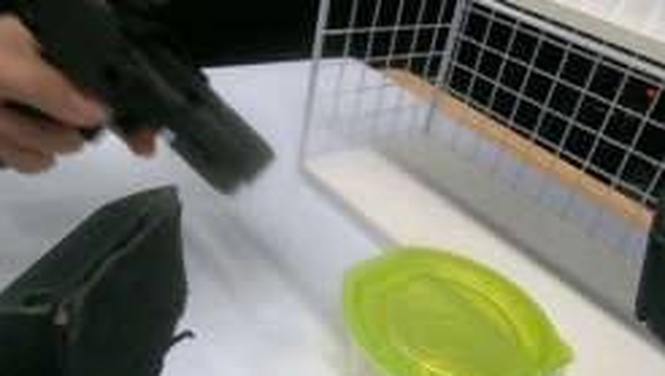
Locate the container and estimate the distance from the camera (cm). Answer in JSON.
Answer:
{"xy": [450, 344], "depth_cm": 27.6}

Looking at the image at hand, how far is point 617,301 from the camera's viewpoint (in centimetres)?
39.6

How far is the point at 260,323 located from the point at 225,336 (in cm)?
2.3

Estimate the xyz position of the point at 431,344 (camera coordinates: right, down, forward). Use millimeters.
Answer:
(46, 74, 274)

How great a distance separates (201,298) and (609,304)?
27.1cm

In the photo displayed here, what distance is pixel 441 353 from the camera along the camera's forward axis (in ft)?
0.887

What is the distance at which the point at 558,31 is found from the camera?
293 mm

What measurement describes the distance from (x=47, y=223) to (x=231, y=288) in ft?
0.435

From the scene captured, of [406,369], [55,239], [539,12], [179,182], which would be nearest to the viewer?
[406,369]

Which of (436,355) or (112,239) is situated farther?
(436,355)

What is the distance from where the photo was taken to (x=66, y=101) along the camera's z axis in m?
0.264

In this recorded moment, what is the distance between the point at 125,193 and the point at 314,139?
188 millimetres

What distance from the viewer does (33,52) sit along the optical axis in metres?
0.270

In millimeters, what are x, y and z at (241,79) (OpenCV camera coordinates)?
(-100, -119, 655)

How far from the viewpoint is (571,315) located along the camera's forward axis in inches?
14.86

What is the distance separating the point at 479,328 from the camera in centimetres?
29.0

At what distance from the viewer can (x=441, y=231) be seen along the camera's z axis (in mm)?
437

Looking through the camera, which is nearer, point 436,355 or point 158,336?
point 158,336
